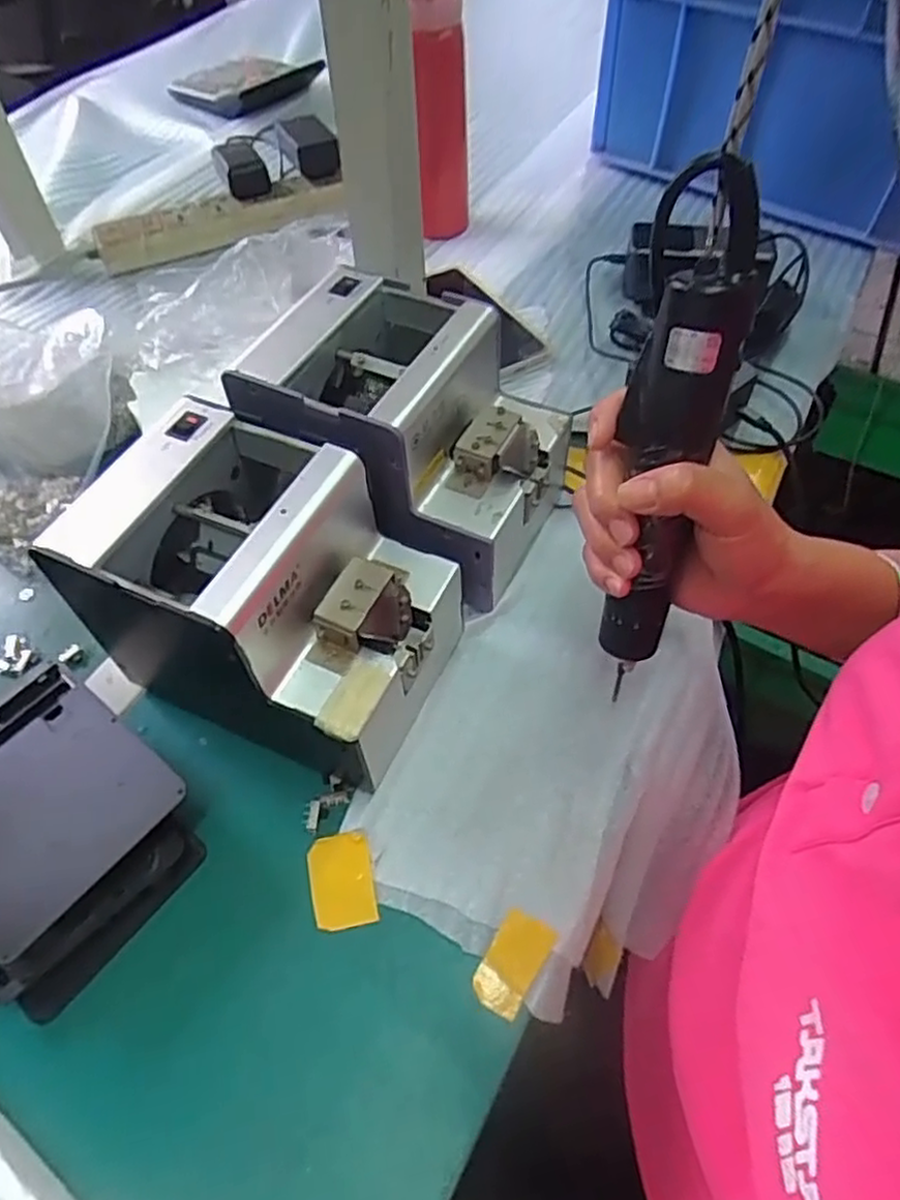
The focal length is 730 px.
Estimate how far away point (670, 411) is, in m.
0.33
